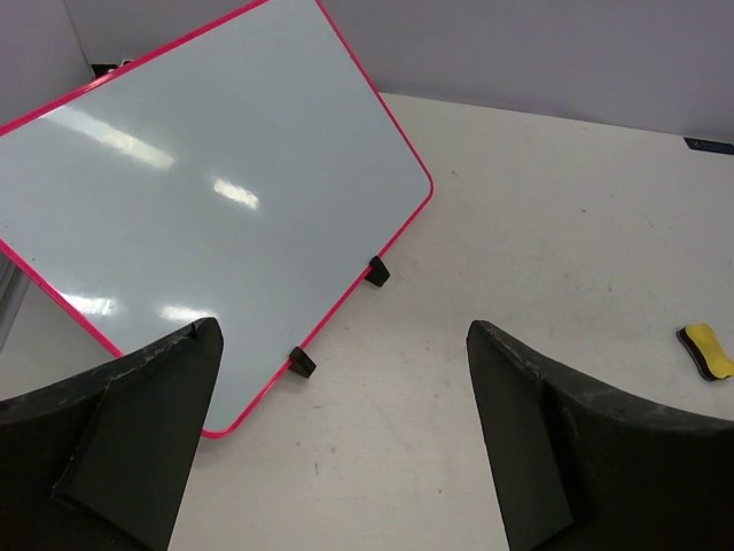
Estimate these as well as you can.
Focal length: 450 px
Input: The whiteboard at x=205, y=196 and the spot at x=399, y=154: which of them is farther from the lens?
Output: spot at x=399, y=154
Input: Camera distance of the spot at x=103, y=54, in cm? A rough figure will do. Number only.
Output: 68
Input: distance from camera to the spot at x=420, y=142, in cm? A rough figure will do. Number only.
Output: 70
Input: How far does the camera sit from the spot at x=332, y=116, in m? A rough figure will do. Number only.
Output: 0.51
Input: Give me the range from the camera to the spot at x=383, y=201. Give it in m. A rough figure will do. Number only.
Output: 0.55
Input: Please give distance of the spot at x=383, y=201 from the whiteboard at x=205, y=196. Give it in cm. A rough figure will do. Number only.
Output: 22
